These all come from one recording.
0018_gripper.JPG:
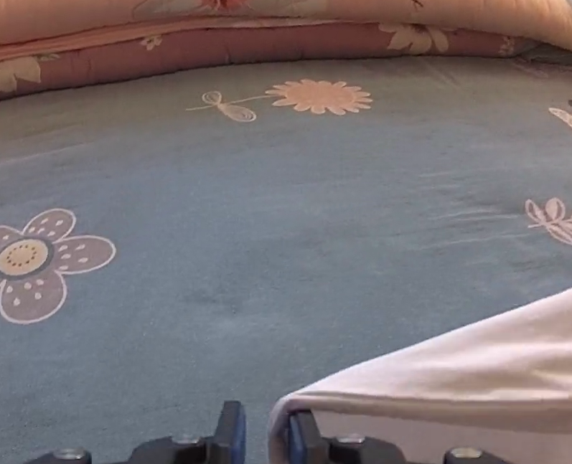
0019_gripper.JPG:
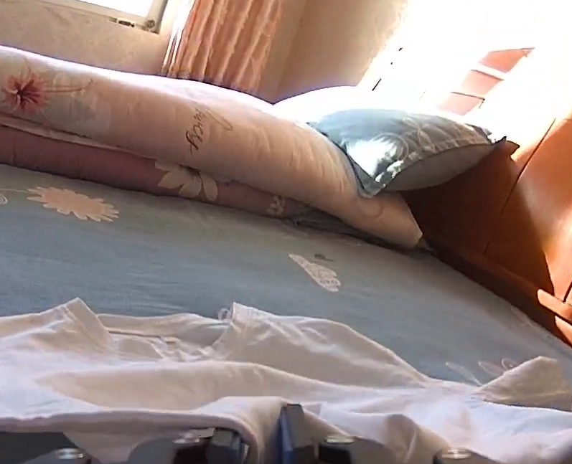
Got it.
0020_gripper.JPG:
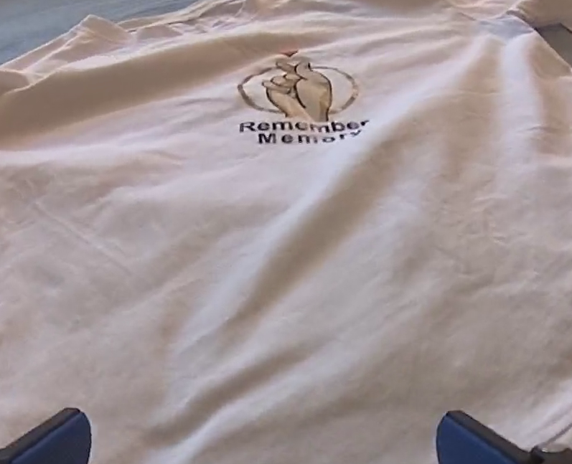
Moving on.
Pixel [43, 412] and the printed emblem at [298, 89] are 252 mm apart.
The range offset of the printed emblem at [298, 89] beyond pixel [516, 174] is 69 mm.
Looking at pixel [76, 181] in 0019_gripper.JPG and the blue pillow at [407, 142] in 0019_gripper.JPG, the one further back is the blue pillow at [407, 142] in 0019_gripper.JPG.
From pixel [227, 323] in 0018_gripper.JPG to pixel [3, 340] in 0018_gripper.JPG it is 179 mm.
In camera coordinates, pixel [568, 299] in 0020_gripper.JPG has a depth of 208 mm.
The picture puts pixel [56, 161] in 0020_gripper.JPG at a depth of 269 mm.
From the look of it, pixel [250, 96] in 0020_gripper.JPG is 333 mm from the camera.
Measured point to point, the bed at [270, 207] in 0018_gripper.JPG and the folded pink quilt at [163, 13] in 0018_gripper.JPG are 479 mm apart.
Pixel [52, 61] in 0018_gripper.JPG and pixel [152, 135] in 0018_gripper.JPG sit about 321 mm from each other.
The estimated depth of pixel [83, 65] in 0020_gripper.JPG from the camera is 339 mm.
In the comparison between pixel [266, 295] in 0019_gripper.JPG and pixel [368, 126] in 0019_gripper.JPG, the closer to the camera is pixel [266, 295] in 0019_gripper.JPG.
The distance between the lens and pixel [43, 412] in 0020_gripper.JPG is 168 mm.
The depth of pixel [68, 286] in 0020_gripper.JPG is 211 mm.
